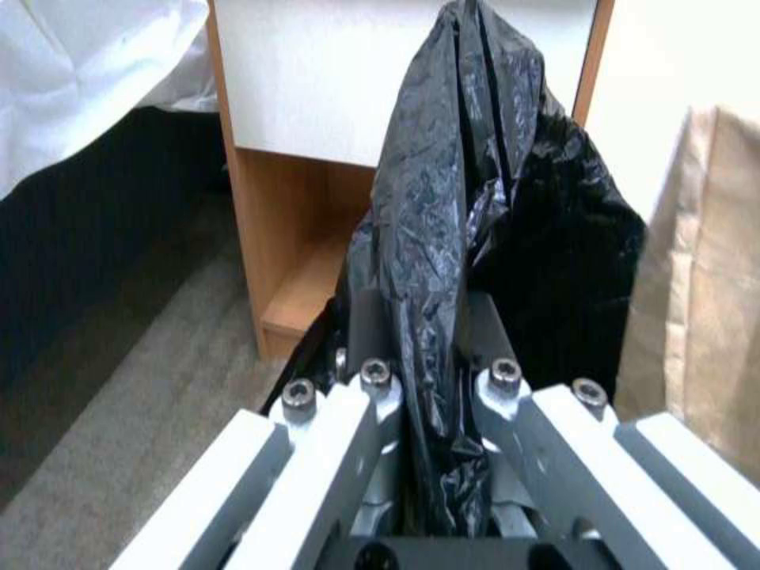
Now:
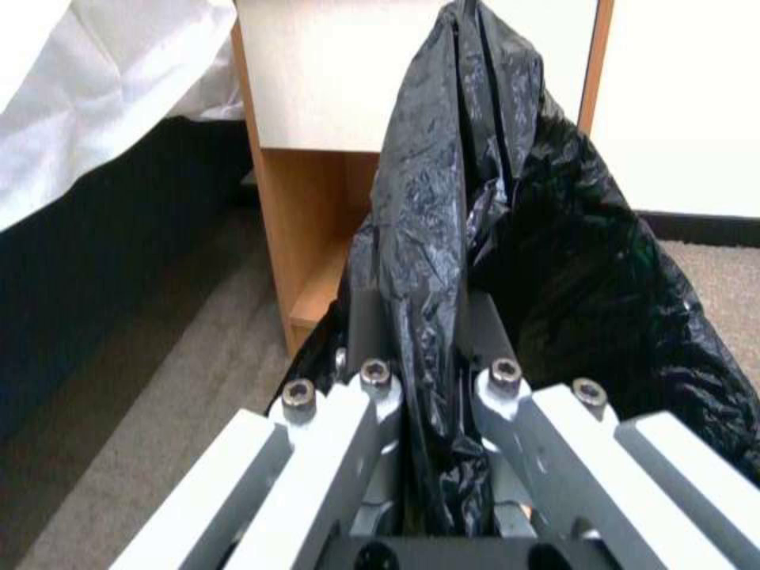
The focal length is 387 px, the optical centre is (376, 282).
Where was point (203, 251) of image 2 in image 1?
[176, 238]
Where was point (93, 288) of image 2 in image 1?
[44, 288]
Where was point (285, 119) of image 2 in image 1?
[261, 119]
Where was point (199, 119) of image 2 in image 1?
[171, 110]
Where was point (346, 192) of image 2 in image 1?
[326, 191]
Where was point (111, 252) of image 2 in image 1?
[66, 250]
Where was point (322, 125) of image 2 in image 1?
[300, 130]
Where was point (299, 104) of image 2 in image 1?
[276, 107]
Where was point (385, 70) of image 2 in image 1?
[367, 82]
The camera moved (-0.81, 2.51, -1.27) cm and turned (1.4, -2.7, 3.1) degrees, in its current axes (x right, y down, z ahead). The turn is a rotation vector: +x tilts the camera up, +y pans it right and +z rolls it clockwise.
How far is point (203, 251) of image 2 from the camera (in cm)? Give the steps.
Match in image 1: (176, 238)
Lens distortion: small, but non-square pixels can throw off triangulation
Depth: about 86.9 cm
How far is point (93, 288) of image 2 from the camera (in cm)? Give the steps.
Match in image 1: (44, 288)
Lens distortion: small
Corrected for the turn = (44, 288) rotated by (-1.4, 2.7, -3.1) degrees = (75, 314)
Disparity in y = 314 - 288 = 26 px
Pixels from centre = 314 - 282 = 32 px
Depth = (focal length * move down - pixels from centre * move ahead) / disparity = (387 * 2.51 - 32 * (-1.27)) / 26 = (971.37 - (-40.64)) / 26 = 1012.01 / 26 = 38.9 cm
